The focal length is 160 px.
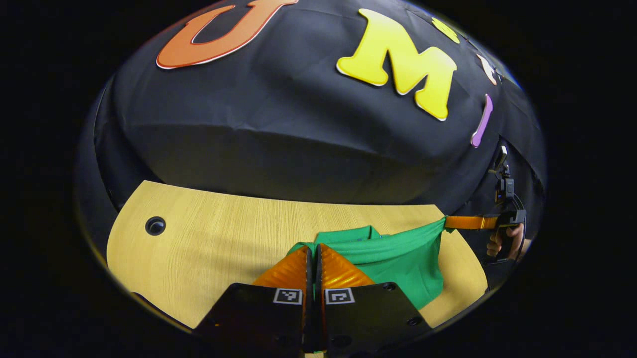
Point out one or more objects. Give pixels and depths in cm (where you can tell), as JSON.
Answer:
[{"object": "table", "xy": [208, 234], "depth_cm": 22.5}, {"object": "shirt", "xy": [398, 254]}]

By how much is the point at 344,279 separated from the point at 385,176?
0.35 meters

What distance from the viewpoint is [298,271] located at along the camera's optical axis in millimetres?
93

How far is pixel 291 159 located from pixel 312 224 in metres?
0.16

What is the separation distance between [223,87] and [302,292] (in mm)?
310

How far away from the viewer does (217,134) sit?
0.23m

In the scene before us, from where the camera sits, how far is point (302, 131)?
10.53 inches

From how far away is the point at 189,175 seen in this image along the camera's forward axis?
10.48 inches

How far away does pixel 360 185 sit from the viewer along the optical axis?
1.273ft

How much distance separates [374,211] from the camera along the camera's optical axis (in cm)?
42.2

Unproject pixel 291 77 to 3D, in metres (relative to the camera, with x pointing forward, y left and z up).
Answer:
(0.204, 0.041, 0.192)

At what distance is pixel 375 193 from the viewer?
0.42m

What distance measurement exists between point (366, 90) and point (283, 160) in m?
0.22

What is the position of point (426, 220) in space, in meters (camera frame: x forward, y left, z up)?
(0.444, -0.380, -0.152)

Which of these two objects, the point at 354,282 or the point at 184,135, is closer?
the point at 354,282

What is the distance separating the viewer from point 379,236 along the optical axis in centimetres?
32.4

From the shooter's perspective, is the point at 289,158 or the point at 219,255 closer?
the point at 219,255
